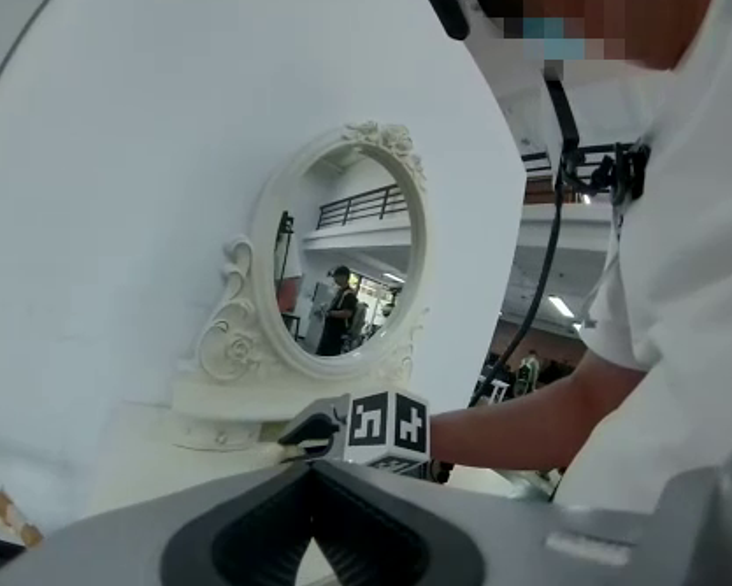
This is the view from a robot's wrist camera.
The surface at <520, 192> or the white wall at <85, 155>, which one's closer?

the white wall at <85, 155>

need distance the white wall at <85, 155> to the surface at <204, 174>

27.7 centimeters

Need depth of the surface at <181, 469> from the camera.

32.6 centimeters

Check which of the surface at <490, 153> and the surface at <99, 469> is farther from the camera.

the surface at <490, 153>

